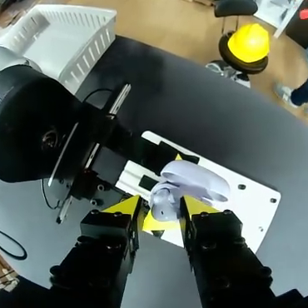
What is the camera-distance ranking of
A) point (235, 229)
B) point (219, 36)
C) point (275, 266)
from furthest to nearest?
point (219, 36)
point (275, 266)
point (235, 229)

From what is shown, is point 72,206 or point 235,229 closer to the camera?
point 235,229

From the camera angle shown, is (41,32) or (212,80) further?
(41,32)

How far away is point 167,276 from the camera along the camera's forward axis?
0.900ft

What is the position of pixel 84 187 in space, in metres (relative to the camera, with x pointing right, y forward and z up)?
(-0.053, 0.125, -0.026)

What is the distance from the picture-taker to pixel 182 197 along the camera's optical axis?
0.10 m

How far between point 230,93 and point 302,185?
10.45 inches

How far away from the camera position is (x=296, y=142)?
297 millimetres

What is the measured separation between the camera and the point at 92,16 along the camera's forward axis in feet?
0.98

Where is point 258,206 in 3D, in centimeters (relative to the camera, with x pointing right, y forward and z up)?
(19.1, 27.8, -10.5)

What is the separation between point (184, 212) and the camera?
97 millimetres

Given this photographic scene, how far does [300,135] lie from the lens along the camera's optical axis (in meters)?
0.30

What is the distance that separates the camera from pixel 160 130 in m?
0.31

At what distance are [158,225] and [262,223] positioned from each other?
271mm

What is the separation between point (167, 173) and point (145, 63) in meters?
0.31

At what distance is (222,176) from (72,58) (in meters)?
0.34

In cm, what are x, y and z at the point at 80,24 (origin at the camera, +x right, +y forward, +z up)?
(-20.3, 34.0, 32.9)

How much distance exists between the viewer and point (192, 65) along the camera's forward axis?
330 mm

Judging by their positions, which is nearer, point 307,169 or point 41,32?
point 307,169

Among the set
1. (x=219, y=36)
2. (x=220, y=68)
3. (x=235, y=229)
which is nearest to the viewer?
(x=235, y=229)

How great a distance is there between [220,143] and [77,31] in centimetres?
45.1

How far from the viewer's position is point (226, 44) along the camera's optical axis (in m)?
0.78

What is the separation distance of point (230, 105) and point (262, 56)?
2.433 ft
